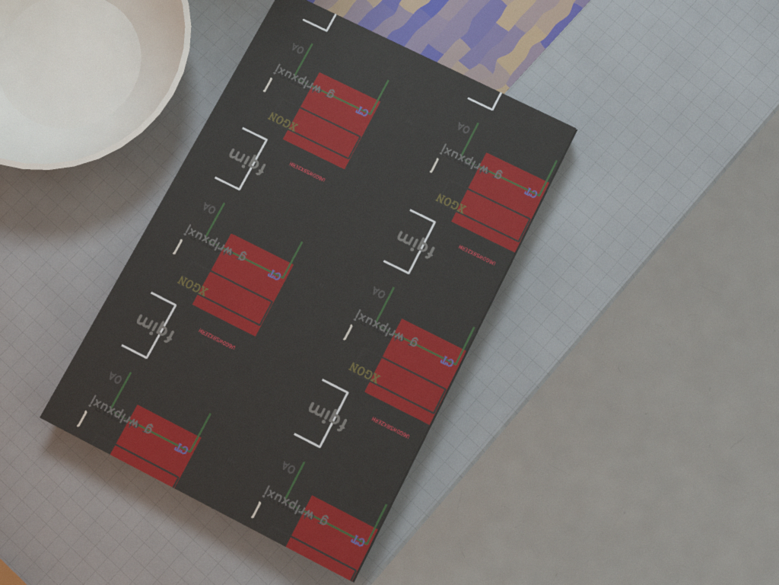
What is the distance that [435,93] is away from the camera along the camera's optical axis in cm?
52.6

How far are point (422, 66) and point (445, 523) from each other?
963 mm

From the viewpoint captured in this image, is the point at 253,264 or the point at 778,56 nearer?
the point at 253,264

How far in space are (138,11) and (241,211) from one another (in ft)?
0.41

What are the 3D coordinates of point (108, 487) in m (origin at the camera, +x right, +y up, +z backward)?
(-0.138, -0.096, -0.508)

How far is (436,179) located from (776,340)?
3.476 feet

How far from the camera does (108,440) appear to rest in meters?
0.49

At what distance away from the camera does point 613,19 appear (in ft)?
1.81

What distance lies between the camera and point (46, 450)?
0.51m

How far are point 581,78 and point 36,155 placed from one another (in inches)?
11.16

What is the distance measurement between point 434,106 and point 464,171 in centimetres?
3.7

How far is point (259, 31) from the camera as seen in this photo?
1.745 ft

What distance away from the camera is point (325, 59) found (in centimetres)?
52.9

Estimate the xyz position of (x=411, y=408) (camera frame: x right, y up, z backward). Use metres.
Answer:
(0.011, -0.056, -0.497)

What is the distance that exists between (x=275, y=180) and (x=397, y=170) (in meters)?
0.06

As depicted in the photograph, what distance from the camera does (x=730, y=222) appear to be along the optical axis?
146.6 centimetres

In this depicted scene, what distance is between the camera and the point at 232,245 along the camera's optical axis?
0.51 metres

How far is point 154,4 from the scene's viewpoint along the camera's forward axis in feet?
1.76

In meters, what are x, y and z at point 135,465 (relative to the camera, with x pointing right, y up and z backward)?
(-0.121, -0.082, -0.492)
